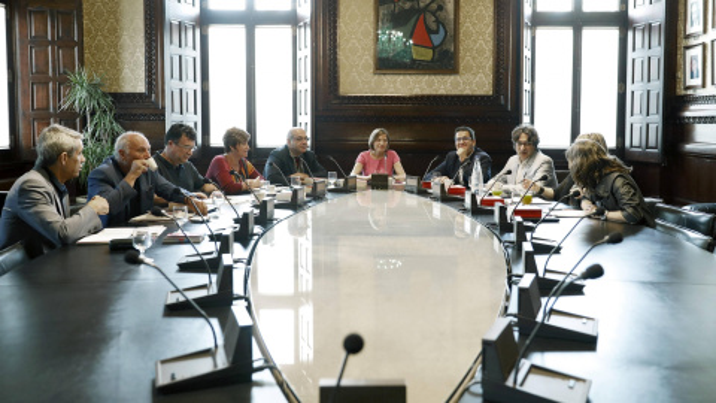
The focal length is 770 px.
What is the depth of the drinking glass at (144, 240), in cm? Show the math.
Edges: (143, 229), (143, 254)
Real size across the view ≈ 9.5 cm
Apparent size = 254 - 229 = 25 px
Distance = focal length * real size / apparent size = 770 * 9.5 / 25 = 292.6 cm
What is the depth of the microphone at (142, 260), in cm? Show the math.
Edges: (128, 250), (218, 342)
Real size across the view ≈ 28.9 cm
Apparent size = sqrt((218 - 128)^2 + (342 - 250)^2) = 129 px
Distance = focal length * real size / apparent size = 770 * 28.9 / 129 = 172.5 cm
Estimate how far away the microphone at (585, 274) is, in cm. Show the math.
Edges: (622, 233), (542, 318)
Real size across the view ≈ 28.3 cm
Apparent size = sqrt((622 - 542)^2 + (318 - 233)^2) = 117 px
Distance = focal length * real size / apparent size = 770 * 28.3 / 117 = 186.2 cm
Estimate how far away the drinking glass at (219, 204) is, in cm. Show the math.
Edges: (217, 190), (219, 214)
Real size across the view ≈ 14.2 cm
Apparent size = sqrt((219 - 217)^2 + (214 - 190)^2) = 24 px
Distance = focal length * real size / apparent size = 770 * 14.2 / 24 = 455.6 cm
